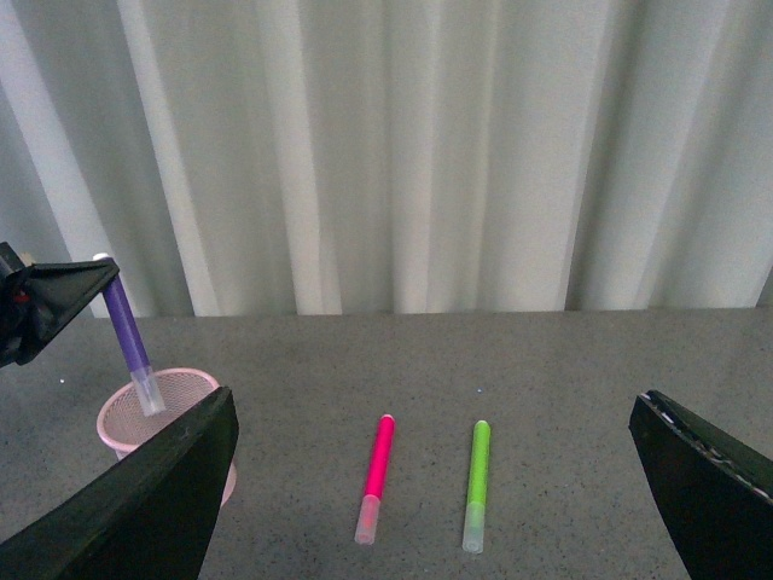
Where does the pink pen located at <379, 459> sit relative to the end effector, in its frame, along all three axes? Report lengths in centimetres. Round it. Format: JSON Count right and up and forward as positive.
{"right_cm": -1, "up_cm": -28, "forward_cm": 23}
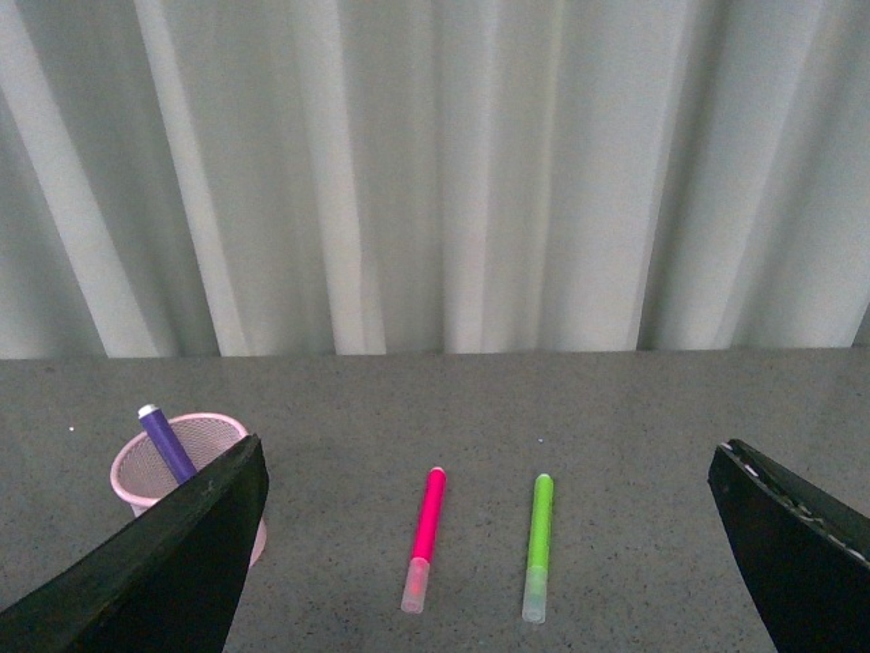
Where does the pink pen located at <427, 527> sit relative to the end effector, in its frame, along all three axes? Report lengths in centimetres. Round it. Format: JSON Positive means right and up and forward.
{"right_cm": -1, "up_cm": -28, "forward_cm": 22}
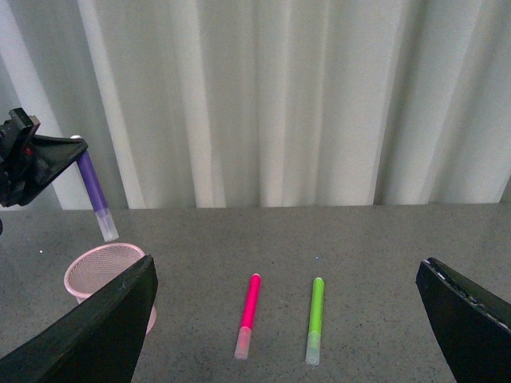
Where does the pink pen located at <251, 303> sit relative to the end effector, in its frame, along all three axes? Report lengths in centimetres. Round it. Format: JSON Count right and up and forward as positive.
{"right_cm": -1, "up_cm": -28, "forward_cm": 23}
